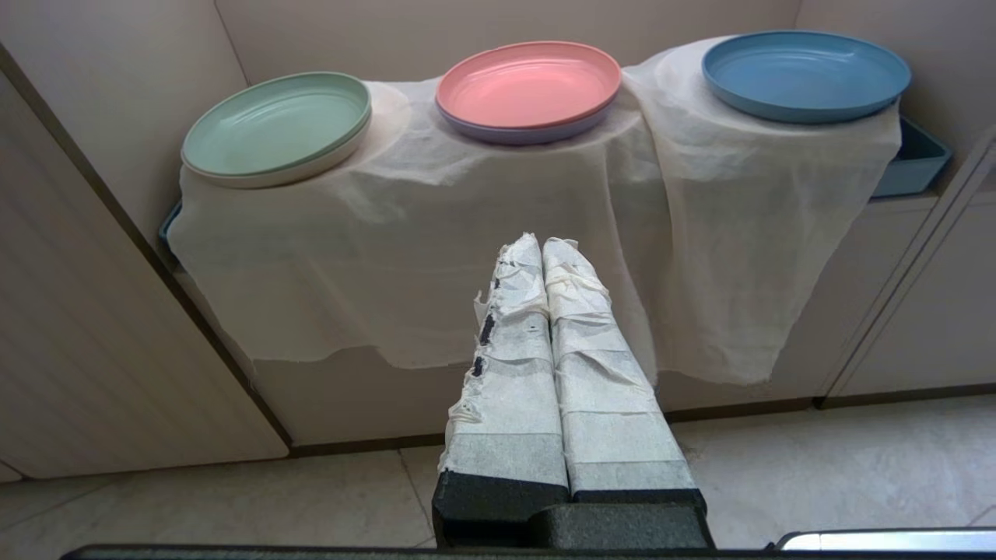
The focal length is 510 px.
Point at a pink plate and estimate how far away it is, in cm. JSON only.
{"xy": [538, 84], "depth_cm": 58.0}
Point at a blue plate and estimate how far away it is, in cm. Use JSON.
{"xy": [797, 76], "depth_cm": 56.3}
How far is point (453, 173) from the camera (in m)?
0.490
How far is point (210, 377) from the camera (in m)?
0.632
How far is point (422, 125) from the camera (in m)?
0.545
